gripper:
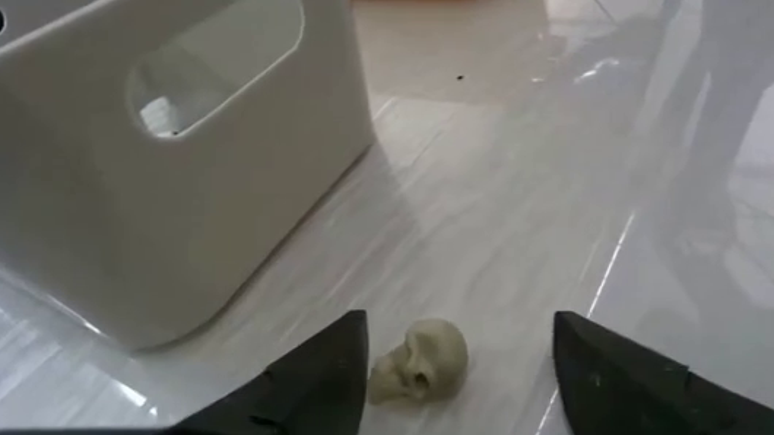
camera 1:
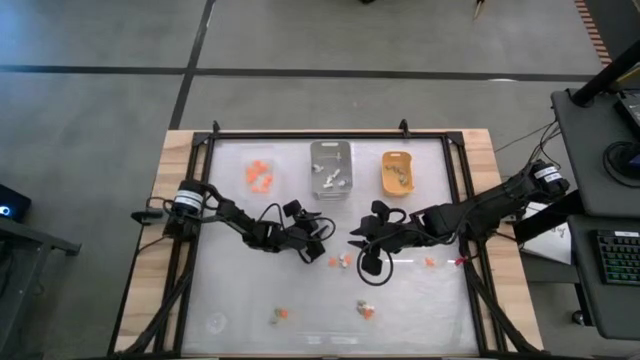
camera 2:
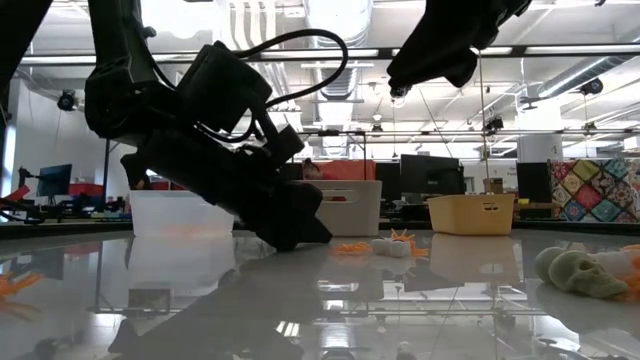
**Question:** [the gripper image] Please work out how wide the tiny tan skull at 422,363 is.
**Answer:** 2.1 cm.

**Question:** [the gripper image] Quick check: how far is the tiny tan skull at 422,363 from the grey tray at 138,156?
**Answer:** 7.7 cm.

